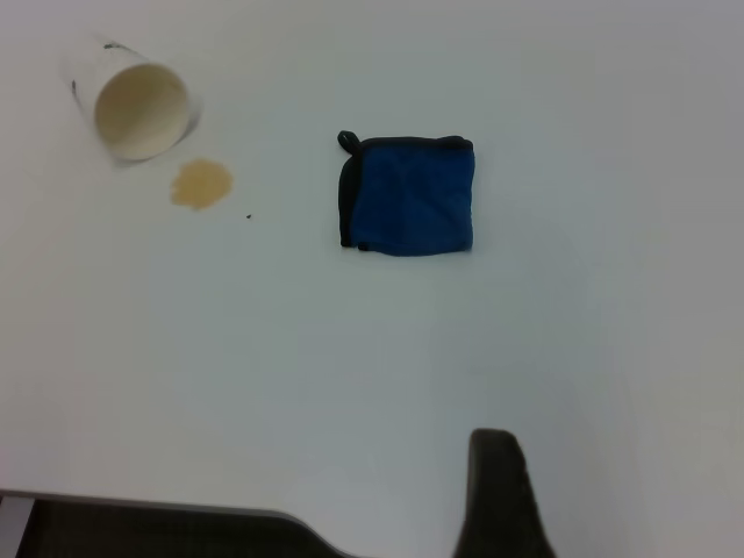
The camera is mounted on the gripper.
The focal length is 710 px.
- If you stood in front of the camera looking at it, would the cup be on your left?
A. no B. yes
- A
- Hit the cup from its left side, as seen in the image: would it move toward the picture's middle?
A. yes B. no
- A
